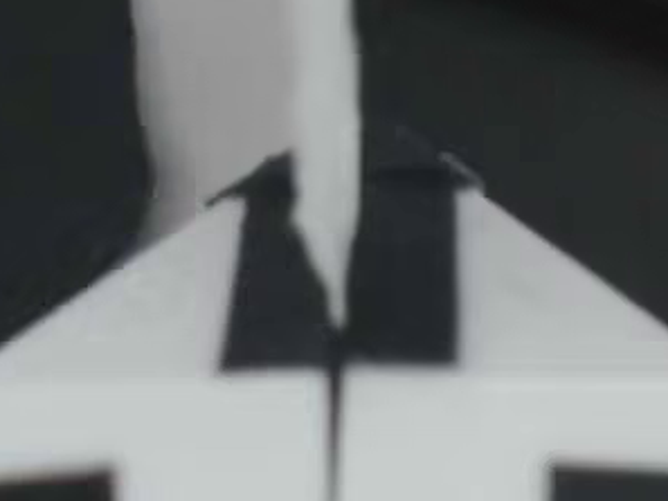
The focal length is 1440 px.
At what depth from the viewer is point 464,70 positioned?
387 mm

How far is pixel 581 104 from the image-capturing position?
392mm

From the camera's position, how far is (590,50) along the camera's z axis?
407mm

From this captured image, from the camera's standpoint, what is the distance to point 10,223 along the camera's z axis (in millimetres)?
319

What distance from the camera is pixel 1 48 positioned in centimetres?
34.7

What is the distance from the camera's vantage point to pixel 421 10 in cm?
39.6

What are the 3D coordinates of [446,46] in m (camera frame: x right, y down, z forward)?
(0.031, -0.056, 0.390)

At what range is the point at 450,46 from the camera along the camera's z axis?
0.391m

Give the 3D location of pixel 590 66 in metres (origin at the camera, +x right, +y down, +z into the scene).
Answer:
(0.072, -0.052, 0.402)

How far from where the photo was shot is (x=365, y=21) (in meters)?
0.386

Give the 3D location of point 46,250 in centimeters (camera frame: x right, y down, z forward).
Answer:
(-6.4, 0.0, 31.7)

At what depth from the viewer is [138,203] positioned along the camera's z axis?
0.331 meters
